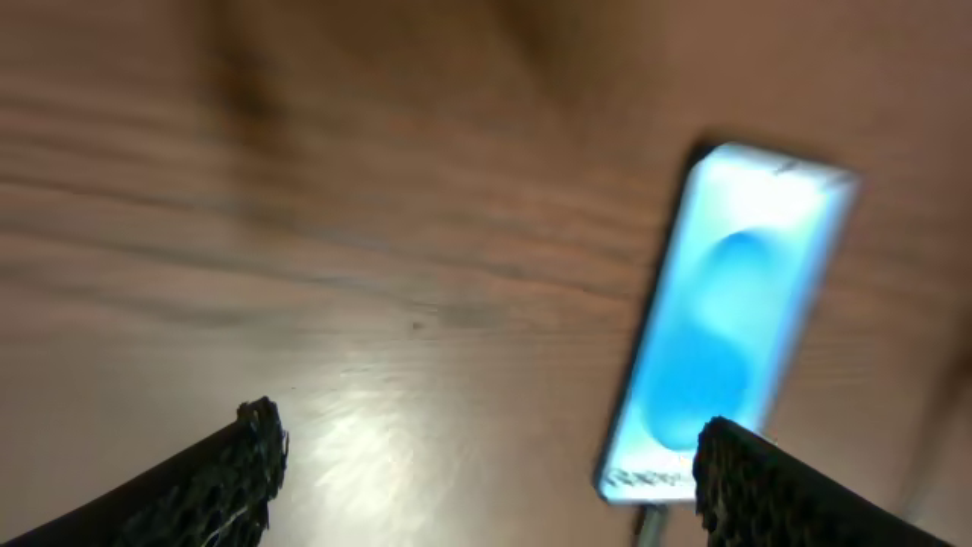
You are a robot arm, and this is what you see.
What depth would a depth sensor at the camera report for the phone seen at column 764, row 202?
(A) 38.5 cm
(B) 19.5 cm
B

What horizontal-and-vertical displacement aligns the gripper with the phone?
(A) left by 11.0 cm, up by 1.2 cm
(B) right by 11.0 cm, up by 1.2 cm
B

